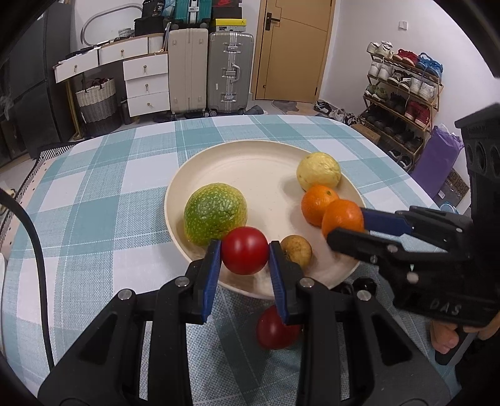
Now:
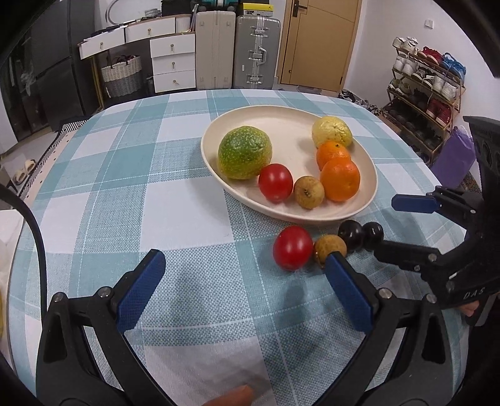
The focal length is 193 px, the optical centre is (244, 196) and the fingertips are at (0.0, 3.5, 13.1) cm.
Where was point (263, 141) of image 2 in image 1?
[234, 206]
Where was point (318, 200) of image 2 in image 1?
[304, 267]
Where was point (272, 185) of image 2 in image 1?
[240, 258]
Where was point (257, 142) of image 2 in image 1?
[228, 208]
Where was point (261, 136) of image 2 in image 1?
[232, 200]
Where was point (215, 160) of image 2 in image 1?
[182, 224]
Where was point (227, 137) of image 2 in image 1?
[192, 202]
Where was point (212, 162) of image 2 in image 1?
[179, 225]
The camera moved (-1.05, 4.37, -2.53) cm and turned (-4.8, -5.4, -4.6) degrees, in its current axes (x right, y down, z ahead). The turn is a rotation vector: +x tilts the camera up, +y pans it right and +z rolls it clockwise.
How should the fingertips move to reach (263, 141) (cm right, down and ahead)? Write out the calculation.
Same point in image 1: (234, 206)
Lens distortion: small
Without the rotation = (234, 206) rotated by (4.8, 5.4, 4.6) degrees = (252, 190)
Shift in y = 190 - 141 = 49 px
Pixels from centre = 190 - 196 = -6 px
Depth = (focal length * move down - pixels from centre * move ahead) / shift = (193 * 4.37 - (-6) * (-2.53)) / 49 = (843.41 - 15.18) / 49 = 828.23 / 49 = 16.9 cm
Right of the camera ~ 1.7 cm
Down from the camera ~ -5.0 cm
From the fingertips = (right, down, depth) - fingertips = (1.7, -5.0, 16.9) - (0.0, 3.5, 13.1) = (1.7, -8.5, 3.8) cm
Between the fingers? no
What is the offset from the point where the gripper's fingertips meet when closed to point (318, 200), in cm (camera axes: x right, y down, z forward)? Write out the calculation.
Same point in image 1: (304, 267)
Lens distortion: too large to triangulate
Estimated depth ~ 16.1 cm
Right of the camera ~ 6.5 cm
Down from the camera ~ 0.4 cm
From the fingertips = (right, down, depth) - fingertips = (6.5, 0.4, 16.1) - (0.0, 3.5, 13.1) = (6.5, -3.1, 3.0) cm
Between the fingers? no
